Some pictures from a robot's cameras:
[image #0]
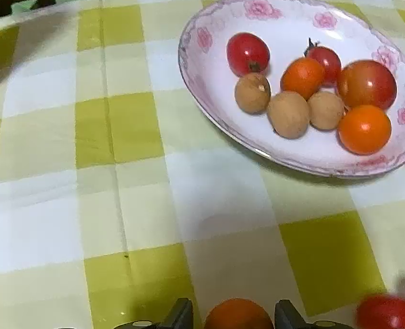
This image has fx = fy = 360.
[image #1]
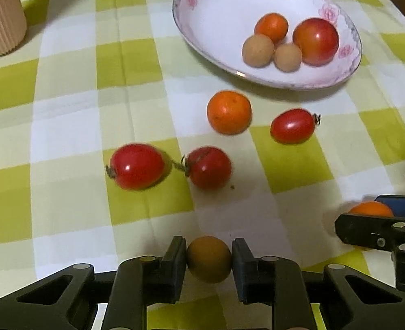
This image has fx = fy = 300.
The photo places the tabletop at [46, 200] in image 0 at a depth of 19.6cm.
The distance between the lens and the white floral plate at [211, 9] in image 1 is 27.9cm.
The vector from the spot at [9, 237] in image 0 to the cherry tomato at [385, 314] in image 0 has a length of 20.7cm.
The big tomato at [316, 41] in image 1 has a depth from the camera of 23.6cm.
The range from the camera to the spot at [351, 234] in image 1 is 16.1cm.
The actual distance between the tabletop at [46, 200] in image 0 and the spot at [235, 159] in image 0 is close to 11.8cm.
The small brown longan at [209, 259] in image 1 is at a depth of 13.8cm.
